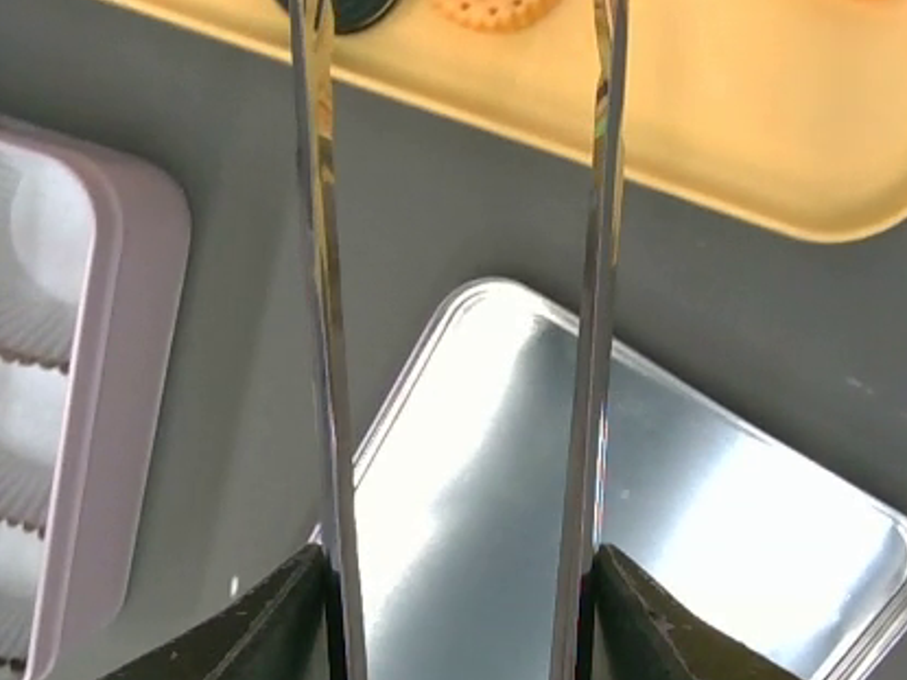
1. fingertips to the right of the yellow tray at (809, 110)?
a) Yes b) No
b)
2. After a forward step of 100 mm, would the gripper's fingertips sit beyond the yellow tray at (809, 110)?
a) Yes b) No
b)
